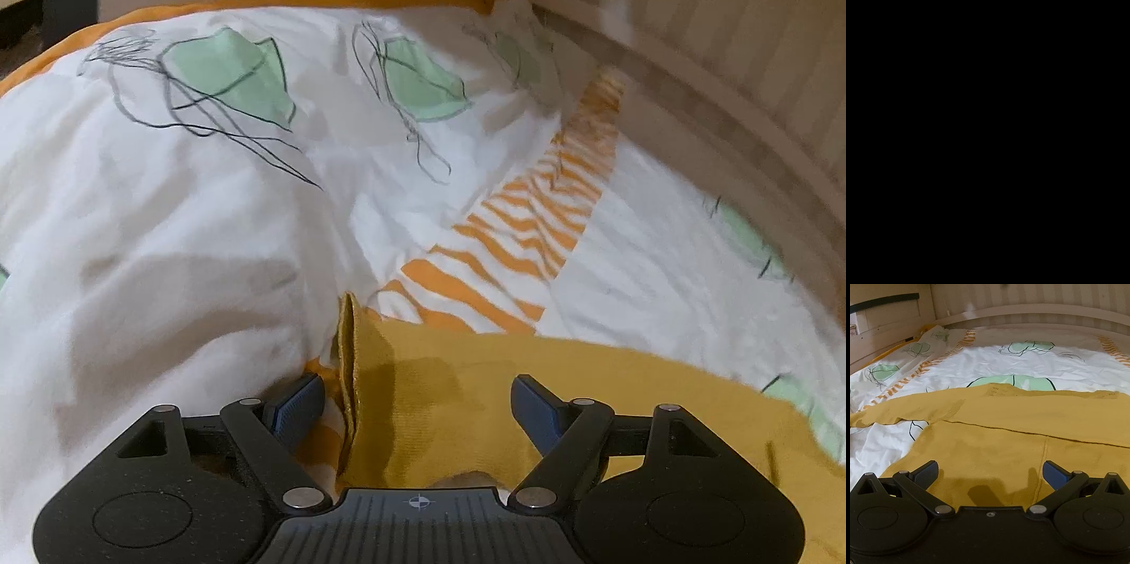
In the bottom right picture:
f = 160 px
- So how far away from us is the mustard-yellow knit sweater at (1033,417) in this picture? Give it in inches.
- Roughly 9.3 inches
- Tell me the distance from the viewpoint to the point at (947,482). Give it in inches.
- Roughly 6.5 inches
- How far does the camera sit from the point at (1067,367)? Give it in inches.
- Roughly 15.0 inches
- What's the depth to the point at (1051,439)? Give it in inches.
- Roughly 7.6 inches
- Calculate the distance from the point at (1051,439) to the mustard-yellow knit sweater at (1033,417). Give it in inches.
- Roughly 2.1 inches
